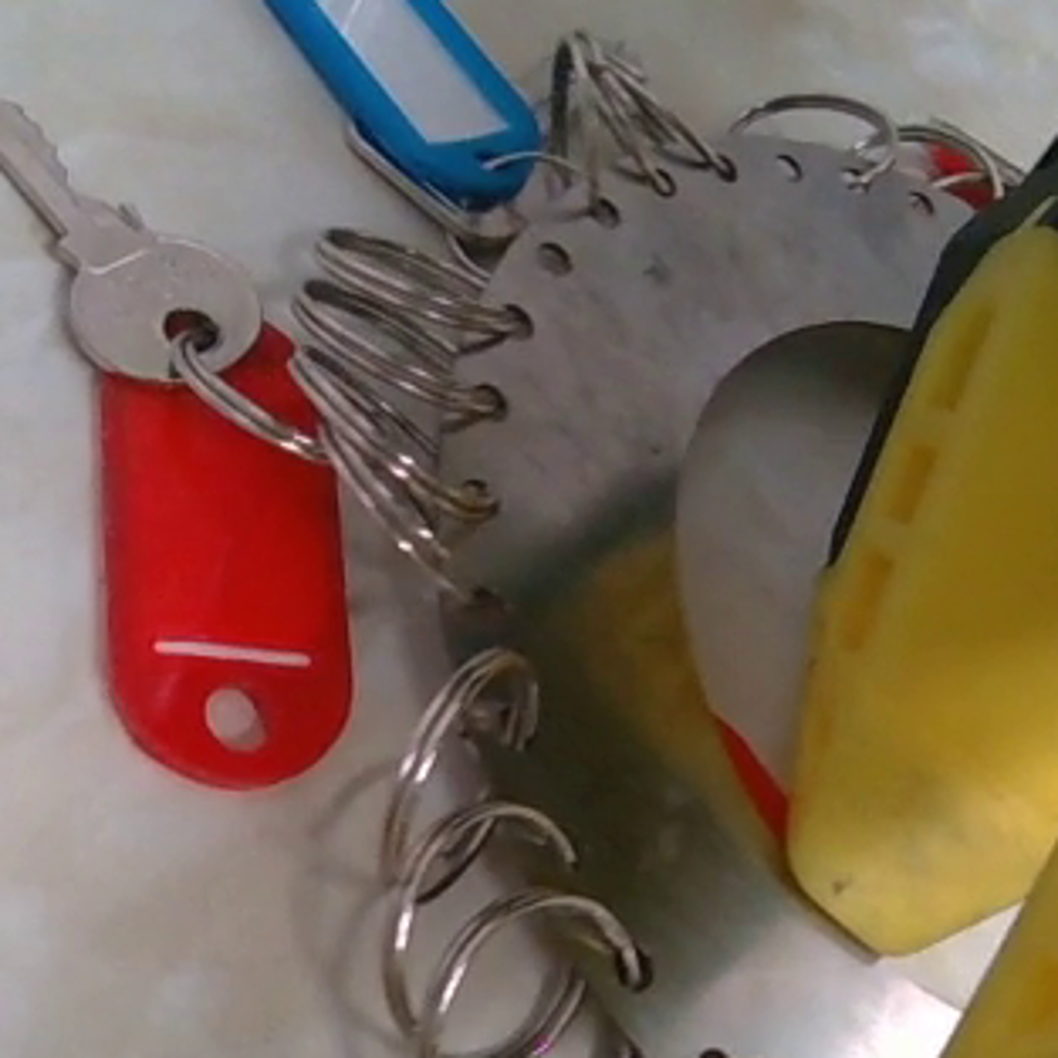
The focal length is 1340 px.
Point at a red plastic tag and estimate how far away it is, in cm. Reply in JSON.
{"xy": [231, 684], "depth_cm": 11.4}
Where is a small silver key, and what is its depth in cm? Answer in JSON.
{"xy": [143, 289], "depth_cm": 13.0}
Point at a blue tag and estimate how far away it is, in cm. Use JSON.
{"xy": [407, 69], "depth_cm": 15.9}
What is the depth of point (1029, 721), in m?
0.12
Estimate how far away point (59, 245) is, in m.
0.13
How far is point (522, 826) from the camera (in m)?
0.12
